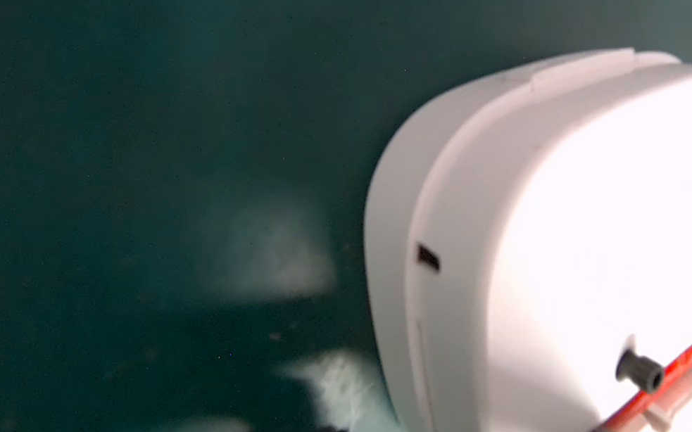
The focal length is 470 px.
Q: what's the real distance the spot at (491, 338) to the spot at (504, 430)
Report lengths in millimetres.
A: 17 mm
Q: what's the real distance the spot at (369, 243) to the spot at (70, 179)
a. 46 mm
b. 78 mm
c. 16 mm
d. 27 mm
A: a.
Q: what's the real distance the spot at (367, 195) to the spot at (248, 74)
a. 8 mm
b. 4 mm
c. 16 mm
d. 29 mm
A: d.
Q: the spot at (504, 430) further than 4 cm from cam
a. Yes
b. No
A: a.
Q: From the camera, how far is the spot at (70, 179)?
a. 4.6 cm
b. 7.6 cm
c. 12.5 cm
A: b.
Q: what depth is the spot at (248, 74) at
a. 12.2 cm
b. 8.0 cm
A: b.
